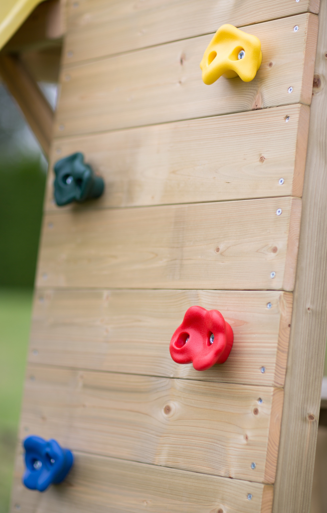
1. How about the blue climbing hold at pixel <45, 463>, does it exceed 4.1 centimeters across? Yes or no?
Yes.
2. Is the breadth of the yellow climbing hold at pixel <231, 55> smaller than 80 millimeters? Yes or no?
No.
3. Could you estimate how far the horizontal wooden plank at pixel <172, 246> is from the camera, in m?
1.308
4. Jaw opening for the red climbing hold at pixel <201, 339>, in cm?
9.8
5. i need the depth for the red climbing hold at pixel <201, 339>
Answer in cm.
118.9
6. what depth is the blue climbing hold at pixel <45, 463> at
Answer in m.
1.355
